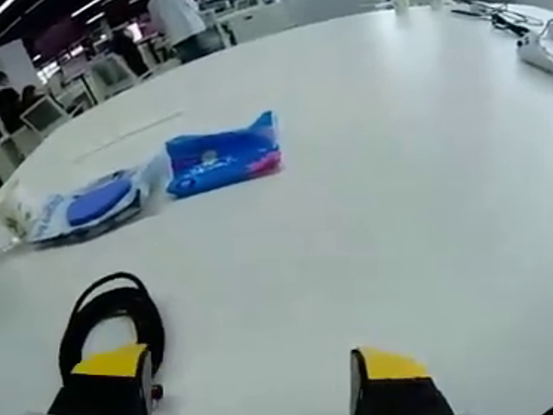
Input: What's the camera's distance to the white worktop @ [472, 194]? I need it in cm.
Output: 21.4 cm
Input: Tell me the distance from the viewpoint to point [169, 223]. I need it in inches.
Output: 11.6 in
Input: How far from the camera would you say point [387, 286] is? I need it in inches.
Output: 7.1 in
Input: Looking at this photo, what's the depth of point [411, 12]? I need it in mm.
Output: 857 mm
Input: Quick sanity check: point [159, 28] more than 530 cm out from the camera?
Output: no
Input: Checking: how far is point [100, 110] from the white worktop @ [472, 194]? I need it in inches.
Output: 43.8 in
